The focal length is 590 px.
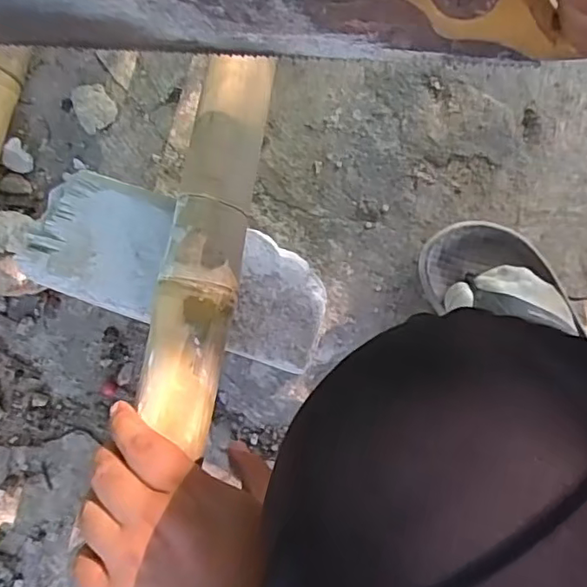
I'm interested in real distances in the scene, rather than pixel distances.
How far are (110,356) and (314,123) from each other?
0.328 m

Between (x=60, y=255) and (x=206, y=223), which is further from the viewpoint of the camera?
(x=60, y=255)

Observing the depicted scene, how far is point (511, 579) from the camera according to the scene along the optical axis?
0.547 feet

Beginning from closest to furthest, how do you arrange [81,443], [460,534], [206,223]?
[460,534] < [206,223] < [81,443]

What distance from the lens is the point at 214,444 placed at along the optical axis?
1.961 feet

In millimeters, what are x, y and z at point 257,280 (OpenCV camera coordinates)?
(-26, -10, 436)

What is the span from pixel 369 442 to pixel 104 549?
206 millimetres

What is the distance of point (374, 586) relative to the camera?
18.2 centimetres

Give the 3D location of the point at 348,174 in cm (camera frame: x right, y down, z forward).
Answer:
(5.9, -12.7, 63.2)

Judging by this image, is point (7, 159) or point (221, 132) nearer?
point (221, 132)

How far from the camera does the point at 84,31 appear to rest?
0.371 meters

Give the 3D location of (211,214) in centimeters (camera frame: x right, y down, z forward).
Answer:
(-5.2, -5.0, 37.5)

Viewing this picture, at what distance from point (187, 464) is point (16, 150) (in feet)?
1.485

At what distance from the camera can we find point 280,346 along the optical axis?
1.512 feet

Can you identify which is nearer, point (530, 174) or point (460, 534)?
point (460, 534)

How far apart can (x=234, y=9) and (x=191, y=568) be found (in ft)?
0.964

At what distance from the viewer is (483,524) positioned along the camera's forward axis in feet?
0.564

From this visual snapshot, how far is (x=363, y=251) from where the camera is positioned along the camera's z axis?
0.624 metres

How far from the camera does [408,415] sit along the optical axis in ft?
0.627

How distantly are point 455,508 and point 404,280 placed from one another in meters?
0.451

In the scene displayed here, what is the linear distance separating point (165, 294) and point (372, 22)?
195 millimetres

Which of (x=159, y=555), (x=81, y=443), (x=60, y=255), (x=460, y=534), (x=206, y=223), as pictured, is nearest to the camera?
(x=460, y=534)

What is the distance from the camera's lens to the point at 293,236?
2.071ft
